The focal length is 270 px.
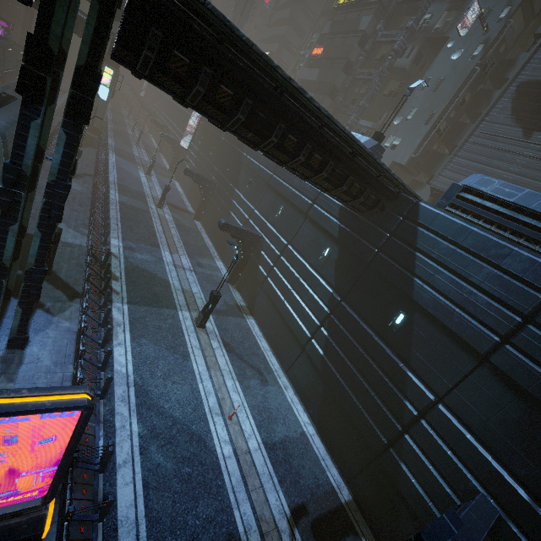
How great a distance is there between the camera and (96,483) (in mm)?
7777

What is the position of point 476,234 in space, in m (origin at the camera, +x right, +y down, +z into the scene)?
(7.91, -1.38, 10.40)

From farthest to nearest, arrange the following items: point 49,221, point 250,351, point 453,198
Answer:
1. point 250,351
2. point 453,198
3. point 49,221

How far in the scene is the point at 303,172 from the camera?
1090 cm

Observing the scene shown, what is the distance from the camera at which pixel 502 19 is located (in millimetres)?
23188

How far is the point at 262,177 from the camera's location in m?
22.9

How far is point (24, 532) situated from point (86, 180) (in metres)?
26.0

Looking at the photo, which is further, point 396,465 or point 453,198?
point 453,198

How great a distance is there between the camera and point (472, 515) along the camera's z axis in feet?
25.1

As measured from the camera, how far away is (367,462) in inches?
467

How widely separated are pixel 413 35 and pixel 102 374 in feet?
136

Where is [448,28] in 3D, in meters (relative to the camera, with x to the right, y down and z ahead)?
(17.59, -23.94, 26.73)

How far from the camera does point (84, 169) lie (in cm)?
2648

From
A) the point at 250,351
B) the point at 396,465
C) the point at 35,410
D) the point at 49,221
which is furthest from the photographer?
the point at 250,351

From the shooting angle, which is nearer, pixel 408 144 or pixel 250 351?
pixel 250 351

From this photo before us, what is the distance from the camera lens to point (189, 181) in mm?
37312

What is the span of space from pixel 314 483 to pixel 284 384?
5.02 m

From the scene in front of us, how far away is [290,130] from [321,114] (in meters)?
1.18

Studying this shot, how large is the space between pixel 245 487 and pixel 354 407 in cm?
573

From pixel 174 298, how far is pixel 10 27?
6654 centimetres

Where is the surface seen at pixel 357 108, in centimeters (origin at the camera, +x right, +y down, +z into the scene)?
(992, -1853, 3097)

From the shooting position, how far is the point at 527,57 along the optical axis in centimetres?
1967

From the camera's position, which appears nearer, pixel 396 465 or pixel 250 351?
pixel 396 465
